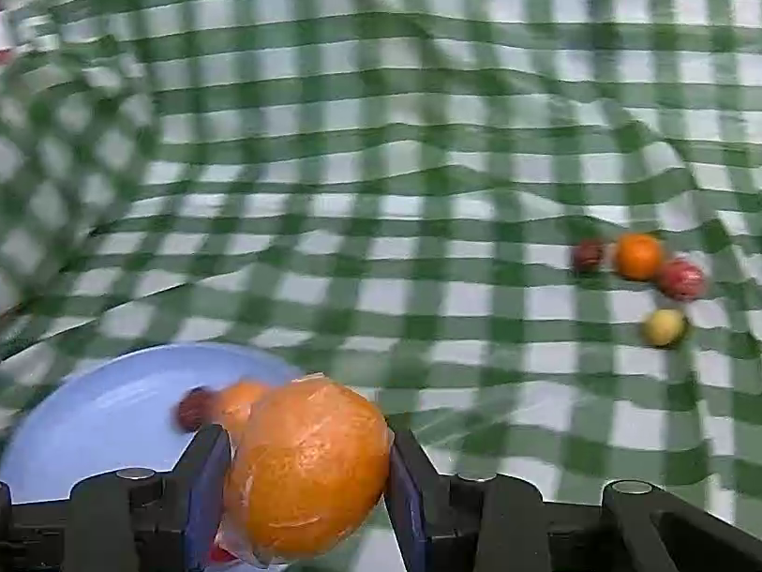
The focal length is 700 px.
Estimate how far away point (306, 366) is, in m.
0.45
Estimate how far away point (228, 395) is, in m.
0.40
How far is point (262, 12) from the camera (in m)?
0.66
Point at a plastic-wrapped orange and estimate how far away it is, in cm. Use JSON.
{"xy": [310, 474], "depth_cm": 12.2}
